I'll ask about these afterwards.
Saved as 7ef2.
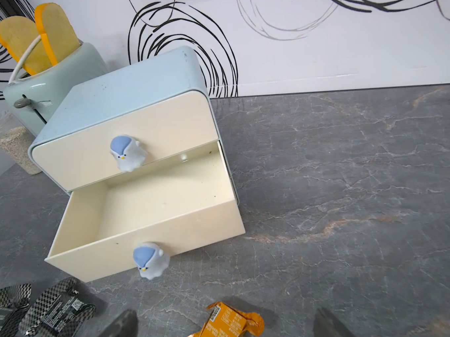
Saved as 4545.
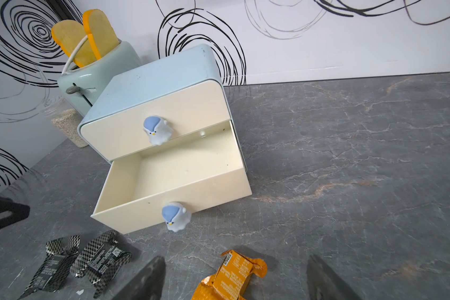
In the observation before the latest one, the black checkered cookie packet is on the left.
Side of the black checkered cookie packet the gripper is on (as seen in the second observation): right
